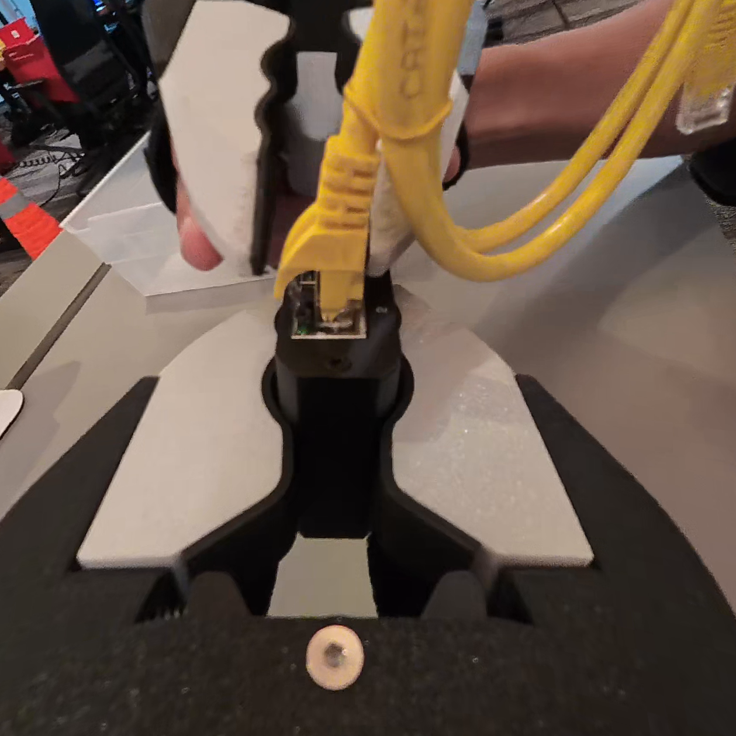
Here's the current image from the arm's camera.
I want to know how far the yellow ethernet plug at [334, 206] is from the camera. 2.7 in
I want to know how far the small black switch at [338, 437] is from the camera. 3.3 in
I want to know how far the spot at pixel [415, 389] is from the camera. 3.6 in
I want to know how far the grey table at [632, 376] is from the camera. 10.4 in
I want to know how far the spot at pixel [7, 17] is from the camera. 174.9 in
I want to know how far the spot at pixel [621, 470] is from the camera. 3.1 in
